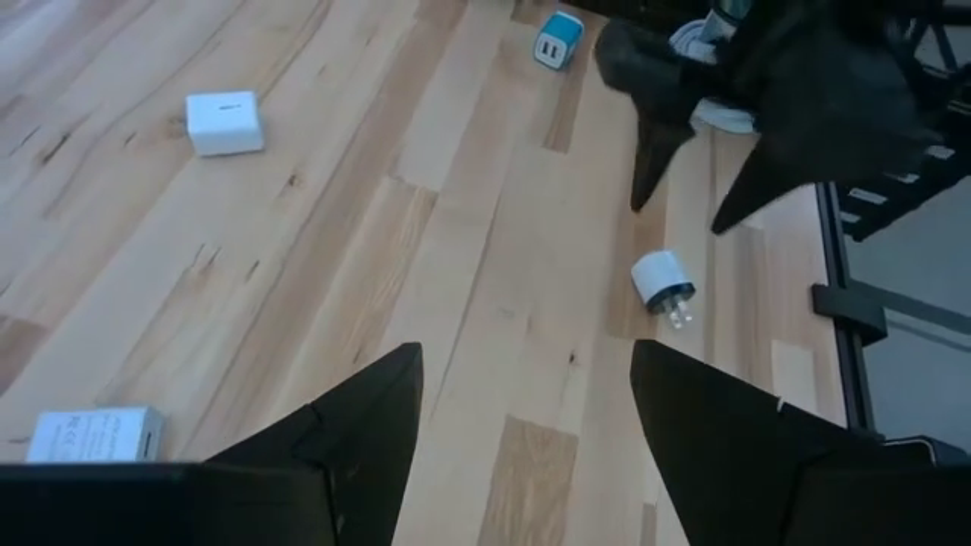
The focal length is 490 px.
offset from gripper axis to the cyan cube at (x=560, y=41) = 5cm right, then 11cm up
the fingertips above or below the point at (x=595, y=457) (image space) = above
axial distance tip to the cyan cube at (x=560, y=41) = 40cm
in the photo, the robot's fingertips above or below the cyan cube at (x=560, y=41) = below
